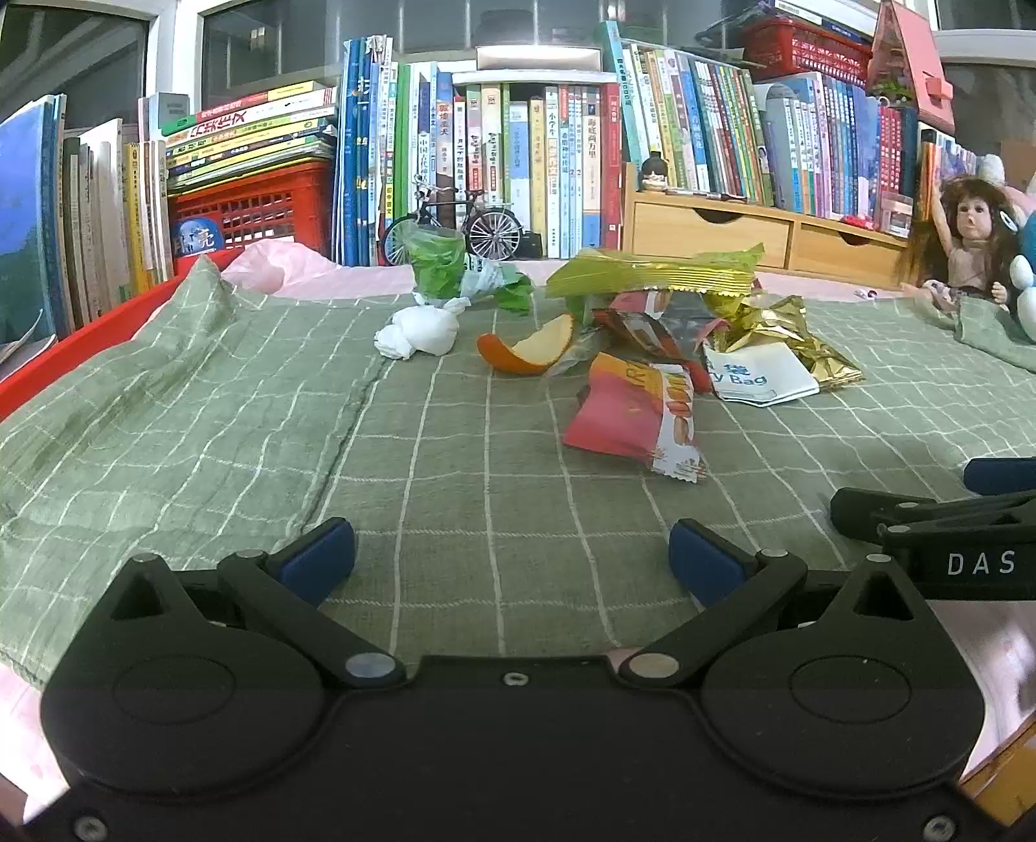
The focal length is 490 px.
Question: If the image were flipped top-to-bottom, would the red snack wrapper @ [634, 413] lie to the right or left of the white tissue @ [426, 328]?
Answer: right

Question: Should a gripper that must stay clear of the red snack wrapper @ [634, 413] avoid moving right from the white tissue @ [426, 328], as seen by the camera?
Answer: yes

